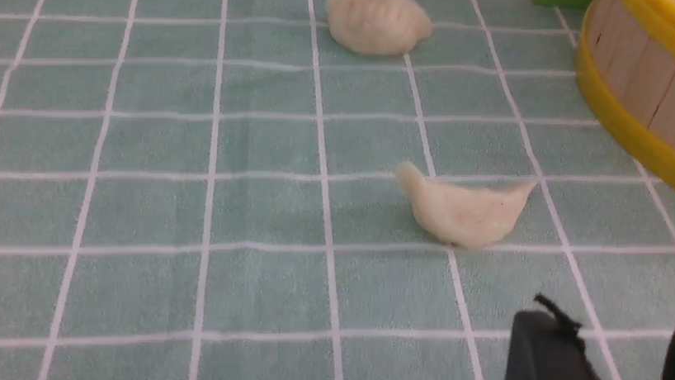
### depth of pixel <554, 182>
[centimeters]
about 33.2 centimeters

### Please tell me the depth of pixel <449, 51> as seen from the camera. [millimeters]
about 401 millimeters

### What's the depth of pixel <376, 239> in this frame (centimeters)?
about 29.8 centimeters

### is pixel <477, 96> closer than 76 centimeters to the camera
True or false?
true

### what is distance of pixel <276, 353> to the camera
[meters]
about 0.256 meters

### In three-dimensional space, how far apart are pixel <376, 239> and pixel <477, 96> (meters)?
about 0.115 meters

